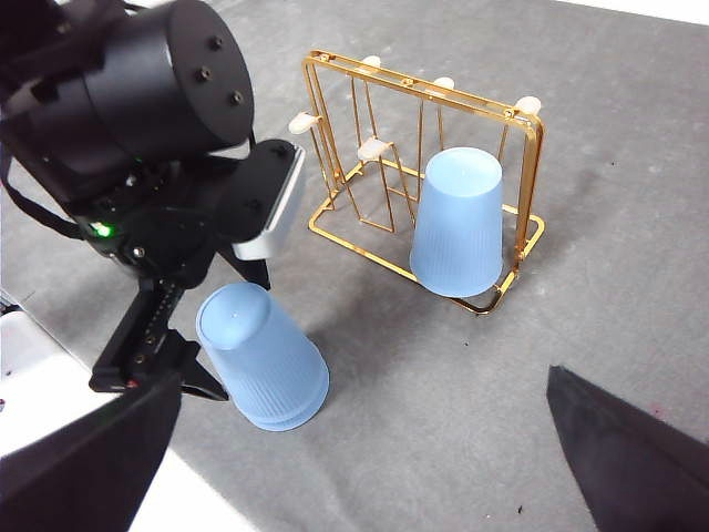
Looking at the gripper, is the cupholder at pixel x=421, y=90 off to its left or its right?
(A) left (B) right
(B) right
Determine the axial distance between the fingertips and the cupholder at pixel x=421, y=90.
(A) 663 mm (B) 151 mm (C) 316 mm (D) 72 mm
(C) 316 mm
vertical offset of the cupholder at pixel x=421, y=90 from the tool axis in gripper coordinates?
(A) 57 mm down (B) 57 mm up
(B) 57 mm up
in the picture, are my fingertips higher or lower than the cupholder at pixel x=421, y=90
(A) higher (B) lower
(B) lower
